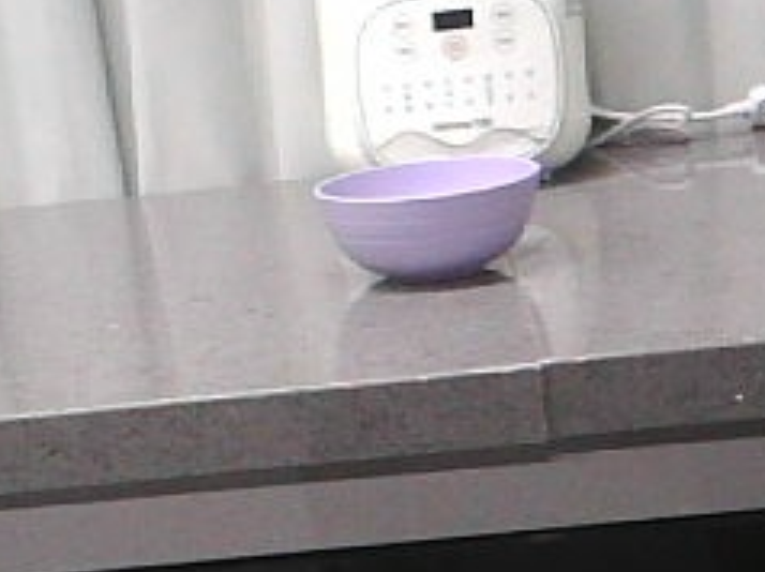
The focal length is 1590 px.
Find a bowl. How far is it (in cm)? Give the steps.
Position in the image: (429, 220)
Endpoints: (328, 228), (527, 212)
Size in pixels = sqrt((527 - 328)**2 + (228 - 212)**2) = 200 px
Actual size ~ 11.4 cm
Distance = focal length * actual size / size in pixels = 1590 * 11.4 / 200 = 90.6 cm
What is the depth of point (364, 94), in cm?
116.7
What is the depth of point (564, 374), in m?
0.749
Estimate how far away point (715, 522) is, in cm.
78.0
